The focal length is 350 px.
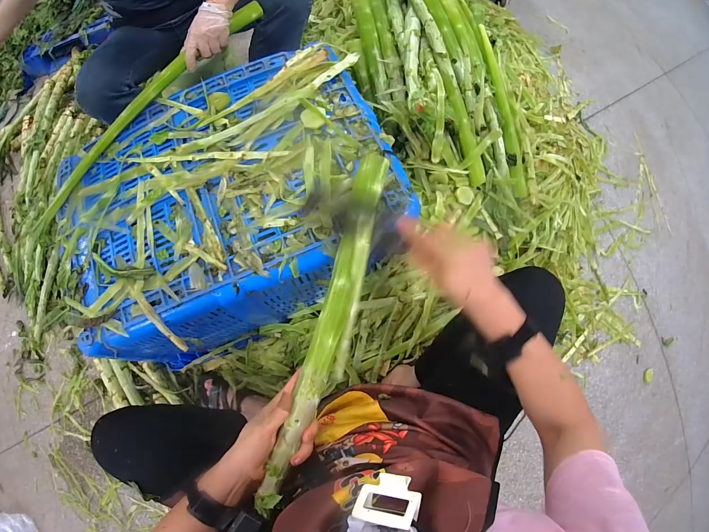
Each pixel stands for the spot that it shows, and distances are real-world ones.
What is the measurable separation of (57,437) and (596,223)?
1833 mm

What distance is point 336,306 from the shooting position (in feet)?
1.325

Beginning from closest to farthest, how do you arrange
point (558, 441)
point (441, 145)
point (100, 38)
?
point (558, 441), point (441, 145), point (100, 38)

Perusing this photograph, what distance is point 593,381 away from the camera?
2.582 ft

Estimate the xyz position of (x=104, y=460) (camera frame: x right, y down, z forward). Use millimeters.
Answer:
(-373, 298, 360)

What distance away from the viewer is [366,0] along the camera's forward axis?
0.652 m

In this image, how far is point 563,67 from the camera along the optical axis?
1.027 m

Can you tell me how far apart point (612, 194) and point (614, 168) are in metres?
0.116

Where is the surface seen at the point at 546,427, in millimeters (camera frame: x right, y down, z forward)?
(227, 191, 333)

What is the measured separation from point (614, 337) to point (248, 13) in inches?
48.89

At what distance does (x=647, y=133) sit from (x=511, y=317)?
137.3cm

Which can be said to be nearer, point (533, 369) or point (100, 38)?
point (533, 369)

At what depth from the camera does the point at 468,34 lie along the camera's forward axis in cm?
64.5

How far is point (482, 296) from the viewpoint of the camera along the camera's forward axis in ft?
1.338

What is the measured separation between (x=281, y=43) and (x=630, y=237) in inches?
46.67

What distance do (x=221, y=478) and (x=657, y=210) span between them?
148.7 cm

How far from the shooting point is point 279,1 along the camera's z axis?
517 mm

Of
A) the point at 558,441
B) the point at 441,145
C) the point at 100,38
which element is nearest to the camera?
the point at 558,441

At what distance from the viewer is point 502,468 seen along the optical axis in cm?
75.5

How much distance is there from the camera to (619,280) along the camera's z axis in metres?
0.856

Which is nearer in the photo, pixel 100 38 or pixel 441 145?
pixel 441 145

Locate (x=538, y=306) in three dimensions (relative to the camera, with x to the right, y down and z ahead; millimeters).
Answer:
(299, 68, 507)
